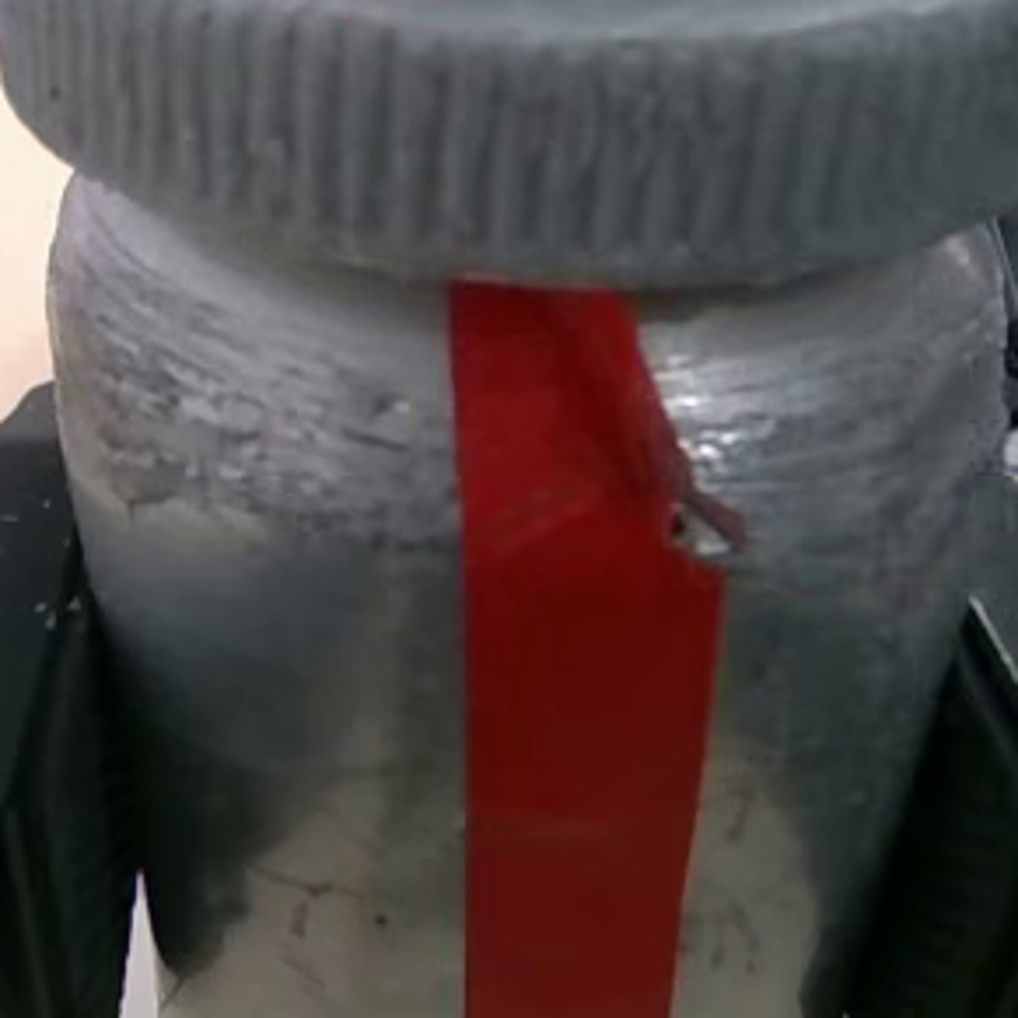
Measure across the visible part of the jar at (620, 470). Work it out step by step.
Physical size ≈ 4.5 cm
Endpoints: (68, 470), (1005, 470)
Size in the image = 1005 - 68 = 937 px
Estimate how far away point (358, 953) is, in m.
0.07
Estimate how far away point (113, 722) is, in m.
0.07
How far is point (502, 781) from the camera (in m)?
0.06
